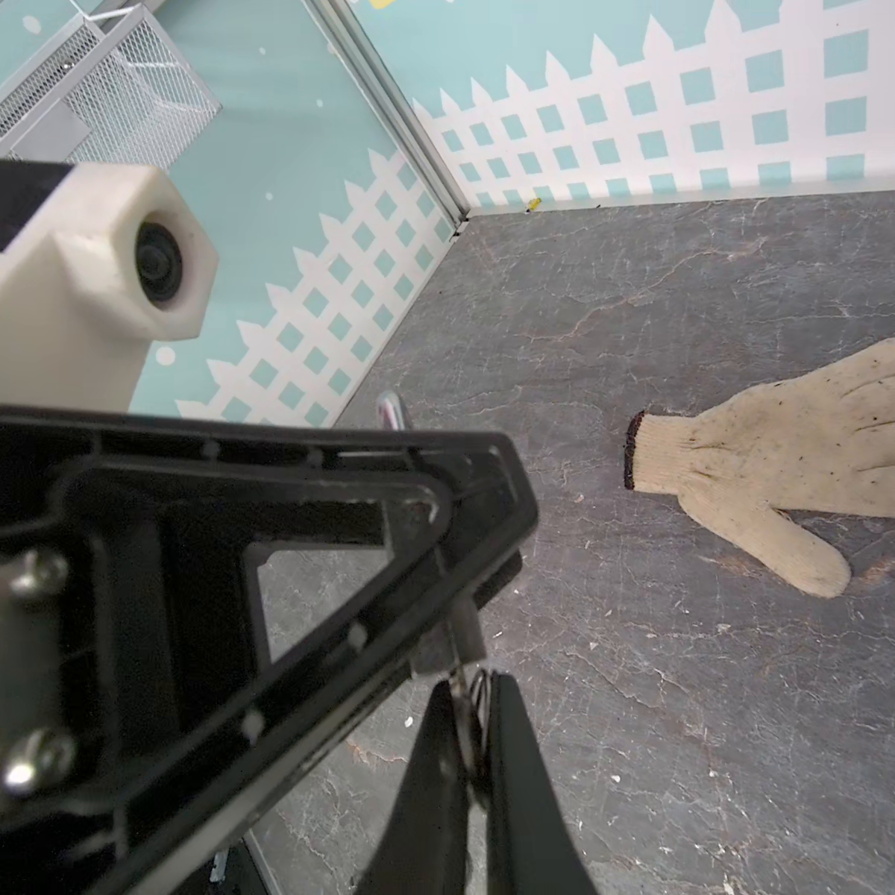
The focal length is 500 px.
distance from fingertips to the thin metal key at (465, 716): 0.5 inches
